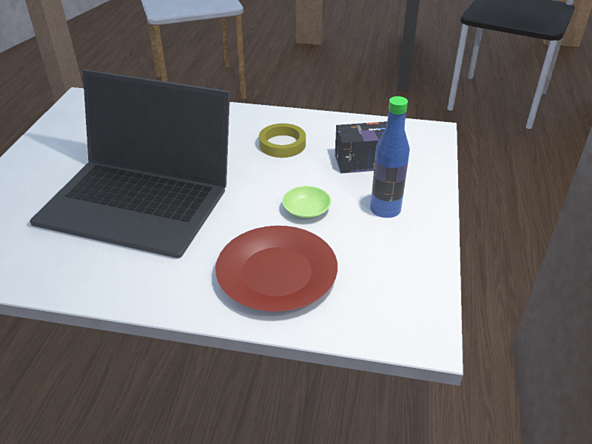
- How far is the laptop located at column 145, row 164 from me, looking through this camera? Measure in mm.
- By my estimate, the laptop located at column 145, row 164 is 1216 mm from the camera.
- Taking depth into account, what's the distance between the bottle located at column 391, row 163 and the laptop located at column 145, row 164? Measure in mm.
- The vector from the bottle located at column 391, row 163 to the laptop located at column 145, row 164 has a length of 503 mm.
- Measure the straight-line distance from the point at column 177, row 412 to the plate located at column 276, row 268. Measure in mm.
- The vector from the point at column 177, row 412 to the plate located at column 276, row 268 has a length of 844 mm.
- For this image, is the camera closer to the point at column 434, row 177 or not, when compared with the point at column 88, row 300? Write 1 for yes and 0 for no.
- 0
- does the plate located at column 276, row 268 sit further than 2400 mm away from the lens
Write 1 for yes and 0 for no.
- 0
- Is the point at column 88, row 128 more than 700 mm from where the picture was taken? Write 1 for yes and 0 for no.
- 1
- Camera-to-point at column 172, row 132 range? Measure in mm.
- In this image, the depth of the point at column 172, row 132 is roughly 1171 mm.
